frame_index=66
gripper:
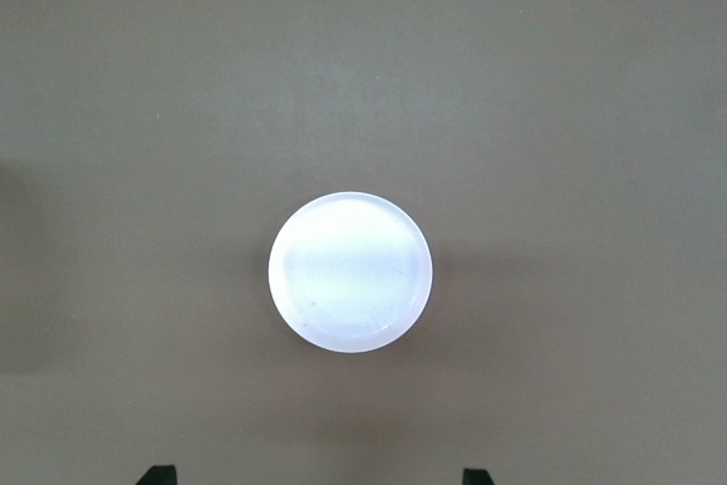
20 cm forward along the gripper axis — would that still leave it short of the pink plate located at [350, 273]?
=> Yes
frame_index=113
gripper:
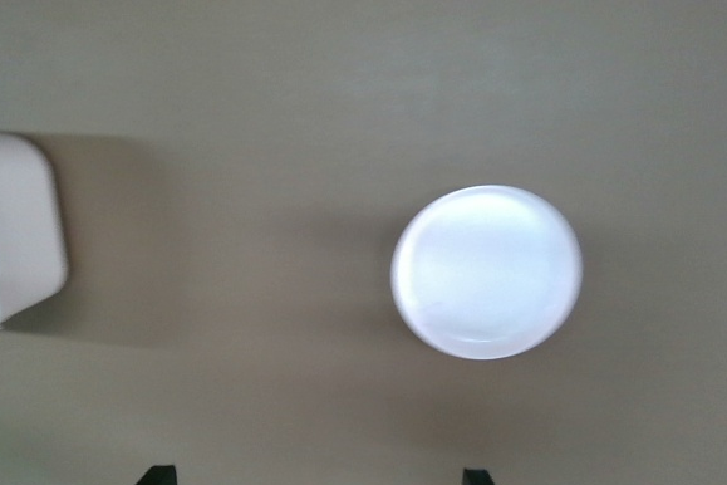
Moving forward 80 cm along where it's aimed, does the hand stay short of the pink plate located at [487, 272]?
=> No
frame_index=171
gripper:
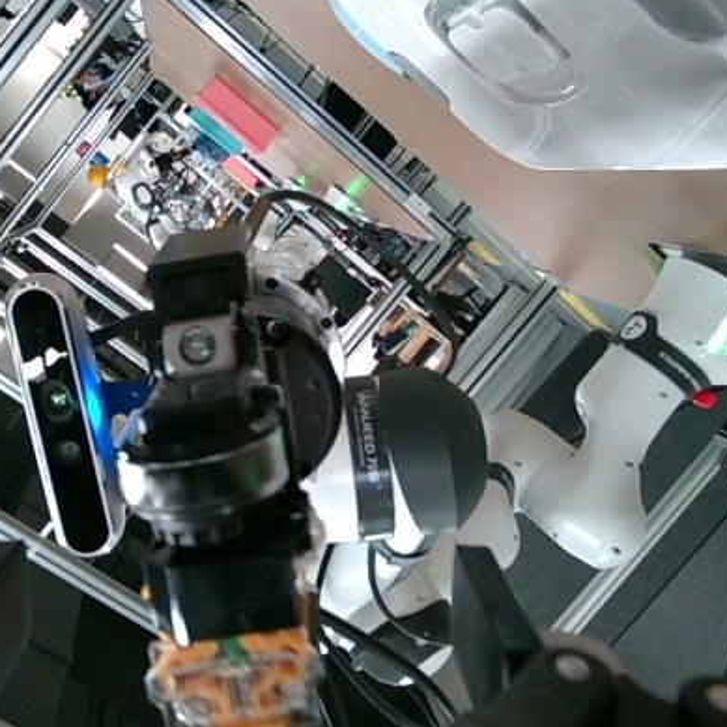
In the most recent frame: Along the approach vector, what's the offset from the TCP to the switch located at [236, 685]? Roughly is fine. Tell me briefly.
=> Looks like 6 cm.
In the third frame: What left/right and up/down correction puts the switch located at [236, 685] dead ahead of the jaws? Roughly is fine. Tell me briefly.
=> Adjust 1 cm left and 7 cm down.
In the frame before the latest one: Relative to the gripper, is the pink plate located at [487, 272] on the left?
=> No
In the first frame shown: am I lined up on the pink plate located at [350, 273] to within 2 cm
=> No
